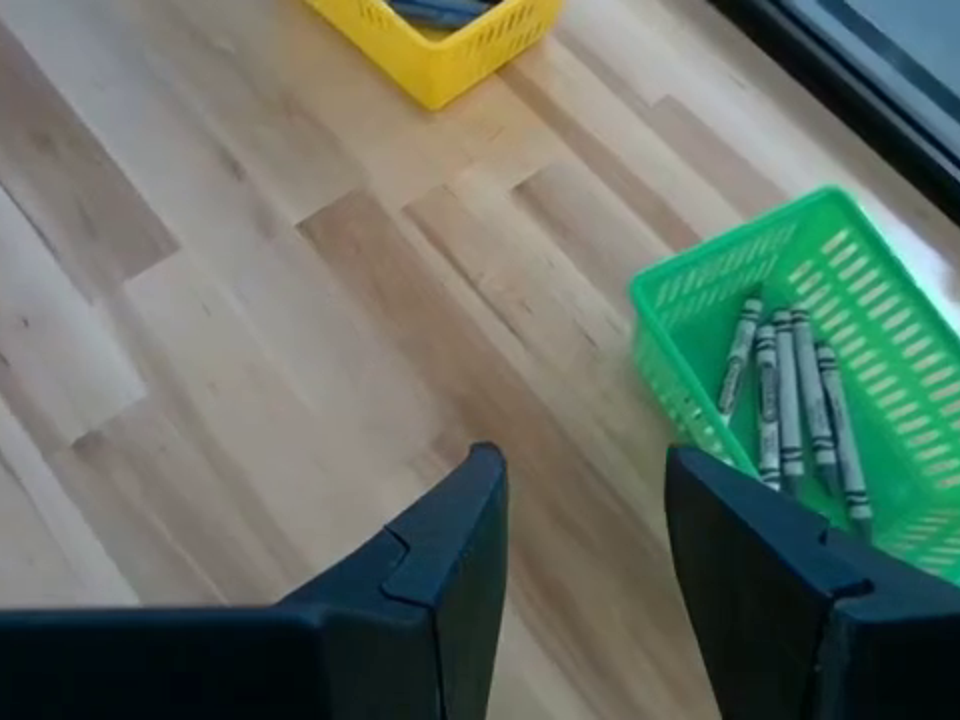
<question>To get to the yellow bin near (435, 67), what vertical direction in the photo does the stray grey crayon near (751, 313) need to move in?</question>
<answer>Up</answer>
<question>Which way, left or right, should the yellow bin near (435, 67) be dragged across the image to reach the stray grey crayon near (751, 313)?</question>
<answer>Right</answer>
